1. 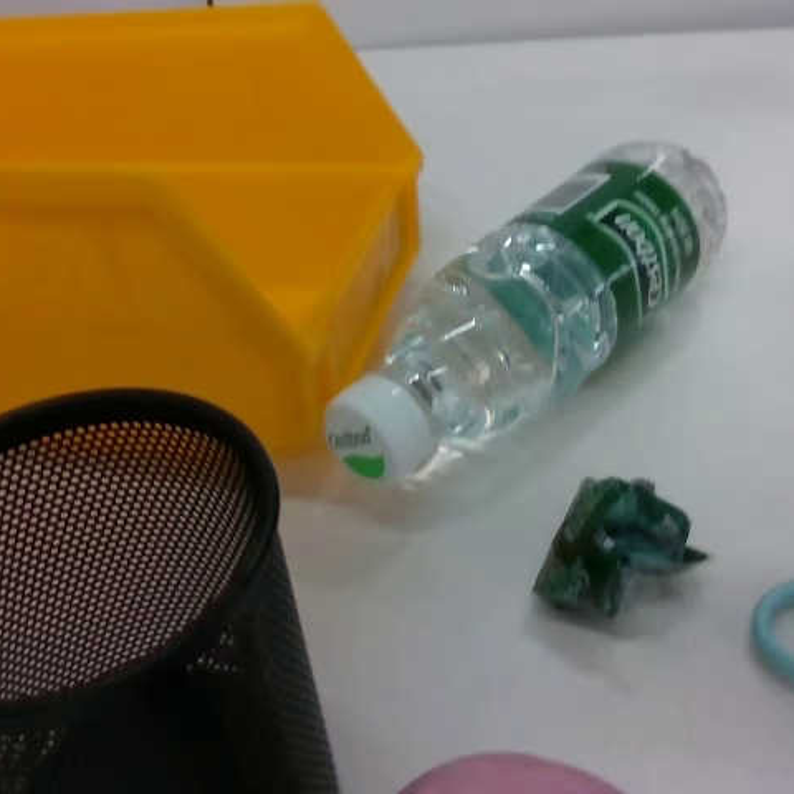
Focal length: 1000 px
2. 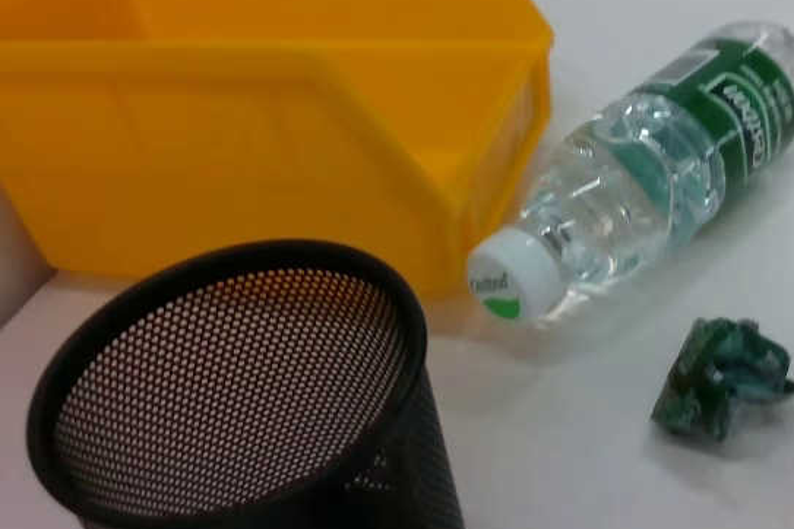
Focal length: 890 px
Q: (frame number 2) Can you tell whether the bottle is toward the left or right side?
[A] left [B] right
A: [B] right
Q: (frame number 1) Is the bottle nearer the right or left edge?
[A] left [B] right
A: [B] right
